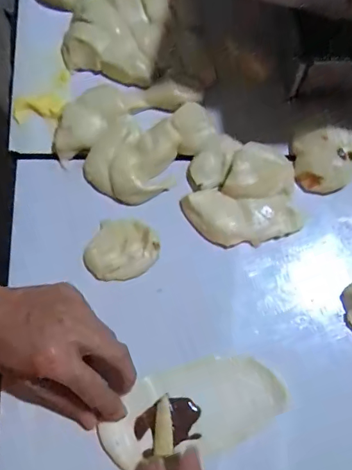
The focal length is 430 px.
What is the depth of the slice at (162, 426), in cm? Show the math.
Edges: (163, 395), (163, 457)
Actual span ≈ 5.0 cm
Span in pixels = 457 - 395 = 62 px
Depth = focal length · actual span / span in pixels = 430 · 5.0 / 62 = 34.7 cm
